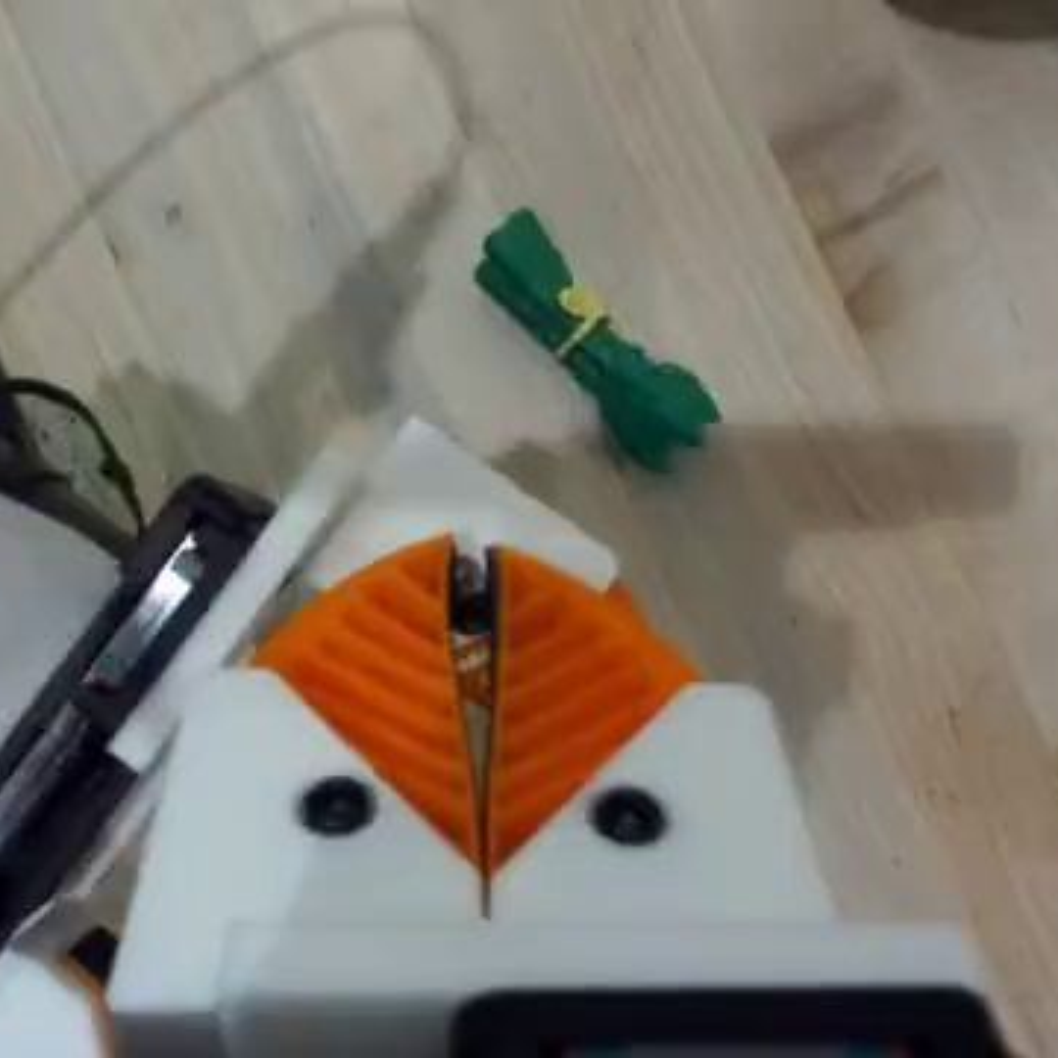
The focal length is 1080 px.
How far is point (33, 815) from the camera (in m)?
0.206
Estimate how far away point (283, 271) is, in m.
0.390
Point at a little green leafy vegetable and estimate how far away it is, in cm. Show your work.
Position in the image: (598, 348)
Opposite edges: (485, 241), (693, 449)
Span in pixels = √((693 - 485)² + (449 - 241)²) = 294 px
Physical span ≈ 9.7 cm
Depth = focal length · physical span / span in pixels = 1080 · 9.7 / 294 = 35.6 cm
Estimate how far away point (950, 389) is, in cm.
35.7
